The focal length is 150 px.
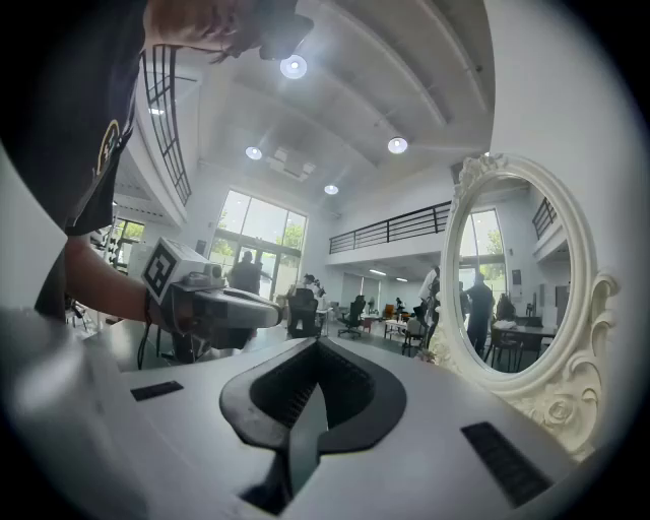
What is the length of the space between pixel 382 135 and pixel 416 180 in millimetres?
1687

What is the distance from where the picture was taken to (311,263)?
5883 millimetres

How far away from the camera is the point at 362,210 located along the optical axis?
5.484 metres

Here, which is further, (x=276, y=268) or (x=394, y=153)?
(x=276, y=268)

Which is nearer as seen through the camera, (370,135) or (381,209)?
(370,135)

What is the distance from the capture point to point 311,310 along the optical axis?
2.334 meters

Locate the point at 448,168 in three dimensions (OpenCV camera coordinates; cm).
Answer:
(352.3, -257.3, 322.3)

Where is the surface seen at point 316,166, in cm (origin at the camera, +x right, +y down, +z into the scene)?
(-23.5, -300.6, 448.7)

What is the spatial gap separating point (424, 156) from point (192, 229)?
7.269 metres

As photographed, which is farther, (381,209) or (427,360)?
(381,209)

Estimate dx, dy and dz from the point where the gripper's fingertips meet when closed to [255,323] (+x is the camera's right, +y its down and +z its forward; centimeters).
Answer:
(-7.4, 2.3, 5.8)

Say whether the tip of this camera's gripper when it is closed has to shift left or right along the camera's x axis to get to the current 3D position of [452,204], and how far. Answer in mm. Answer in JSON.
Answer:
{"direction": "right", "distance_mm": 523}

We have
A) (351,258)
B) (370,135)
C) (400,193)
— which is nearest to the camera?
(370,135)

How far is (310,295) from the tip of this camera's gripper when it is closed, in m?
2.348

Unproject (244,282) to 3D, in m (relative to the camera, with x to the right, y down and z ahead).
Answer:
(-1.648, 0.495, 2.947)

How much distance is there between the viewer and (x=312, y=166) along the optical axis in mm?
4457

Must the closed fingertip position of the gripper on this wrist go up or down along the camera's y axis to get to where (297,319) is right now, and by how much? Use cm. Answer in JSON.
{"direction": "down", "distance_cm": 92.1}

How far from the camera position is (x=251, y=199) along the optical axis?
197.68 inches

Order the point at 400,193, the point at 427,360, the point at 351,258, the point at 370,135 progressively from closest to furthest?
the point at 427,360 → the point at 370,135 → the point at 400,193 → the point at 351,258

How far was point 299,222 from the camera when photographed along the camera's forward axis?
5993 mm

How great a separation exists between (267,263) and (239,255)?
101.1cm

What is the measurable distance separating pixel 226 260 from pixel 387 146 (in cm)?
597.6

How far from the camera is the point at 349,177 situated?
481.1 cm

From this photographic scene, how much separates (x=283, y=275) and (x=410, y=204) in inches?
190.11

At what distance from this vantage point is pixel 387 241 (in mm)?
4399

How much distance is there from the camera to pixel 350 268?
20.072 ft

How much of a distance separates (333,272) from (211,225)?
4.804 meters
